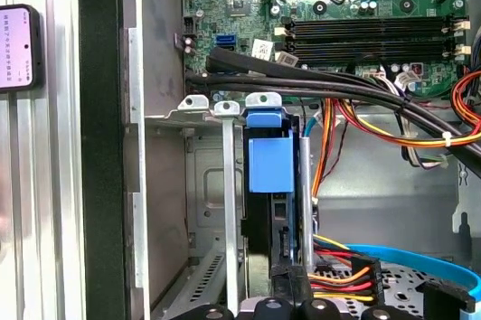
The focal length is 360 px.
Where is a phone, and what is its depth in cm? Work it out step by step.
Location: (6, 49)
Opposite edges: (11, 4), (11, 90)
Span in the image = 90 - 4 = 86 px
Actual span ~ 7.9 cm
Depth = focal length * actual span / span in the image = 360 * 7.9 / 86 = 33.1 cm
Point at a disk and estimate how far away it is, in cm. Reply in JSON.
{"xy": [269, 161], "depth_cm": 17.1}
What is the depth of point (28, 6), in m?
0.326
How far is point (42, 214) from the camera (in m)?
0.340
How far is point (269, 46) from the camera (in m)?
0.242
